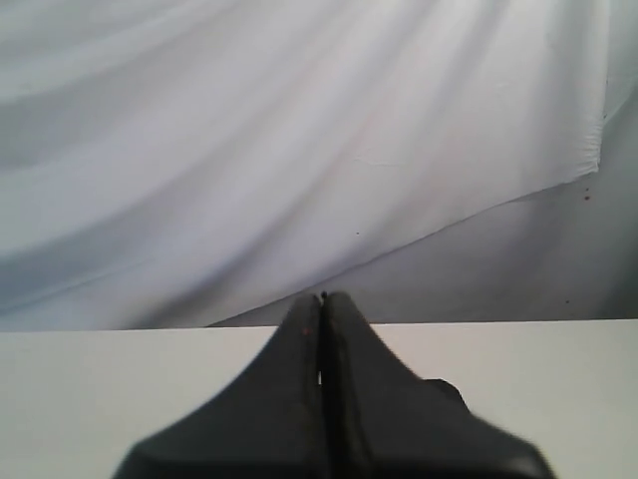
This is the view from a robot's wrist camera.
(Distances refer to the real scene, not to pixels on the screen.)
Between point (302, 202) and point (224, 83), the distance is 28.0 centimeters.
Between point (136, 31) and point (621, 249), the distance is 111.7 centimeters.
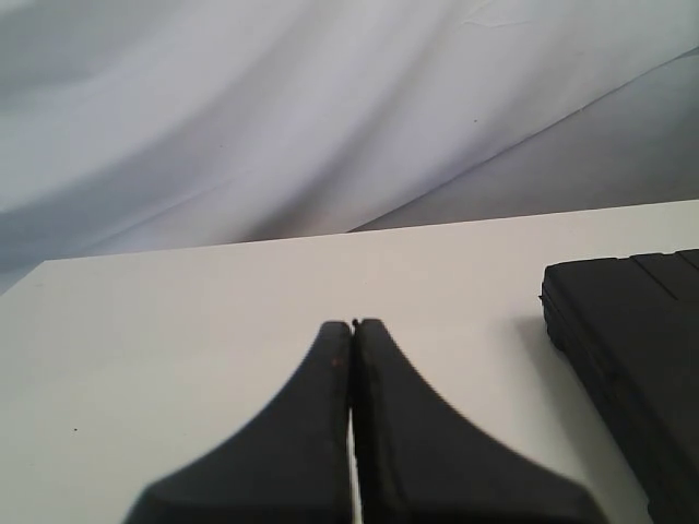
Between point (252, 151) and point (672, 261), the distance is 68.2 centimeters.
Between point (247, 203) and point (498, 198), the distance is 45.7 centimeters.
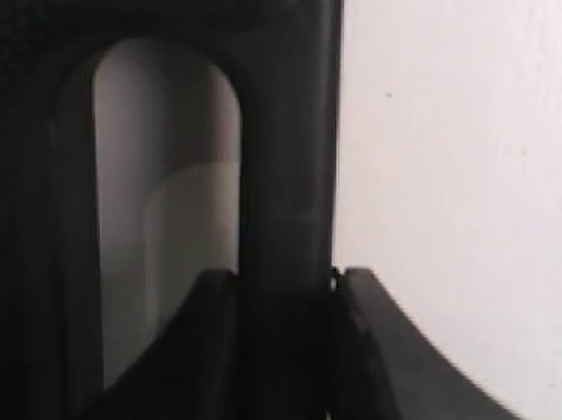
Between point (316, 274) and point (438, 94), the distance is 4.6 centimeters.
Between point (363, 17) and point (112, 358), the distance is 7.8 centimeters.
